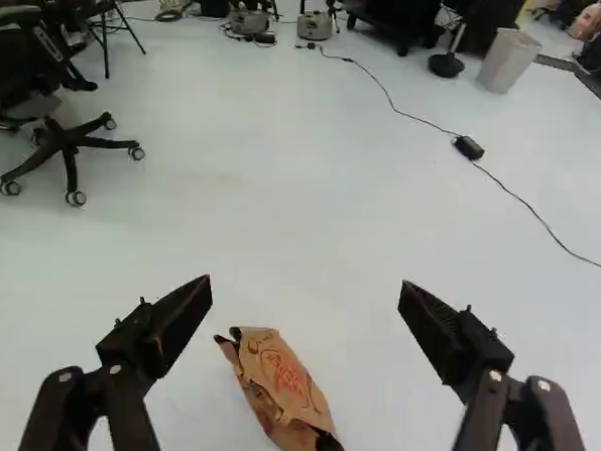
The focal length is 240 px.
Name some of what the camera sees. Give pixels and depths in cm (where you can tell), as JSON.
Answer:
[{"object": "thin black cable", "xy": [506, 190]}, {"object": "light waste bin", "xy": [507, 61], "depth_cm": 187.8}, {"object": "small black box", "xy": [469, 147], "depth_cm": 150.0}]

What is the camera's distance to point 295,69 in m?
2.119

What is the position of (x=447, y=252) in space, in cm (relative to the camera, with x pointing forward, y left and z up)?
(110.7, -68.3, -12.7)

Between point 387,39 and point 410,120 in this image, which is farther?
point 387,39

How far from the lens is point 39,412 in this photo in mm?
87

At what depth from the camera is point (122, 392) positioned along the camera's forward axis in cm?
9.7

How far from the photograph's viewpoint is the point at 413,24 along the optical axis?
90.82 inches

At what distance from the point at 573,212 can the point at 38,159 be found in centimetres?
284.9

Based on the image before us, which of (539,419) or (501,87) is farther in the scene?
(501,87)

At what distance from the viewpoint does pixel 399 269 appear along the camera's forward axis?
1.050 m

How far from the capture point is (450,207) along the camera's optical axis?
4.172ft

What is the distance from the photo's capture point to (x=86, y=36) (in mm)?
2284

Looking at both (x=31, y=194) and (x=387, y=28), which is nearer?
(x=31, y=194)

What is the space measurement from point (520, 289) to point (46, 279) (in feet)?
6.505

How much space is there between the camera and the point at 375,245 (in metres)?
1.115

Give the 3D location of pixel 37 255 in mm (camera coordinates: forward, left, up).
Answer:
(1012, 1119, -129)

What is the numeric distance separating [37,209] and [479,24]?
3811mm

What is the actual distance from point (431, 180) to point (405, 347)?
3.121 feet
